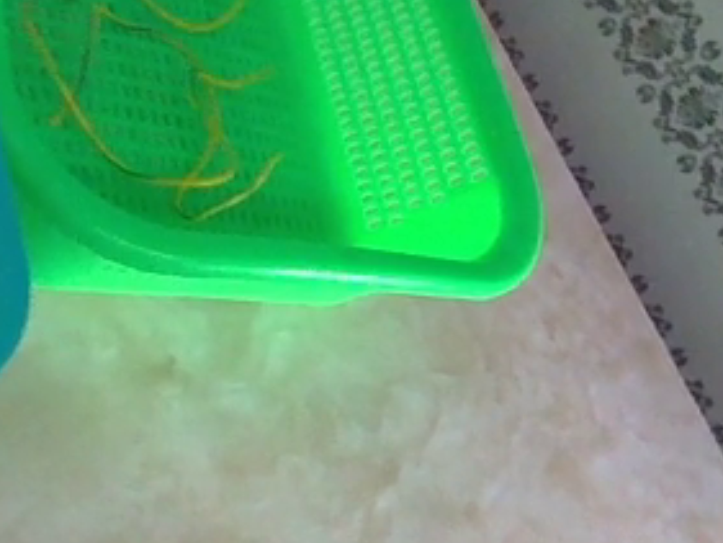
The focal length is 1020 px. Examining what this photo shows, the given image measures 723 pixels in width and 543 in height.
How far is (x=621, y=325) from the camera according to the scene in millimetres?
655

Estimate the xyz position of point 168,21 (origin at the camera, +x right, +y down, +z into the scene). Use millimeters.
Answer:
(-95, -122, 484)

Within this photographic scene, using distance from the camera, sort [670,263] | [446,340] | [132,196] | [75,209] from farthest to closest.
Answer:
[670,263]
[446,340]
[132,196]
[75,209]

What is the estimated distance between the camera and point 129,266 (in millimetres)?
300

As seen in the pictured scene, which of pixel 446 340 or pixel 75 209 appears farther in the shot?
pixel 446 340

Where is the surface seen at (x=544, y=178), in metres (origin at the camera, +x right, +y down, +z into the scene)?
(0.121, -0.062, 0.672)

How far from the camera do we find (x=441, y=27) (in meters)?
0.491

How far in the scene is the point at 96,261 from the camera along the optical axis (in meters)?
0.338

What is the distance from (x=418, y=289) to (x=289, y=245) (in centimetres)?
6.3

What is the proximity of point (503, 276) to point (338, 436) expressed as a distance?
0.104 meters

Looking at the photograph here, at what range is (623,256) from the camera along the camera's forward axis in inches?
30.49

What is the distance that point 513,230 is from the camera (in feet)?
1.450

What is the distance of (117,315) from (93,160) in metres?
0.067

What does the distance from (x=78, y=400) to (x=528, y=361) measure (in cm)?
27.7

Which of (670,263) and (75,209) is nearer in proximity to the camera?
(75,209)

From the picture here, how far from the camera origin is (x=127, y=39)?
461 mm

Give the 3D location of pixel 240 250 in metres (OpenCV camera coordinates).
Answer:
(-0.038, -0.007, 0.322)

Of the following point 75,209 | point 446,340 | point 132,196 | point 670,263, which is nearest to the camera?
point 75,209

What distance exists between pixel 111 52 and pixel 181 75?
3.7cm

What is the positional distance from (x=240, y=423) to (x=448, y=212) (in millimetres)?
136

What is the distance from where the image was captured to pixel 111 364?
0.390 m

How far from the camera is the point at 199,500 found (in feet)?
1.278
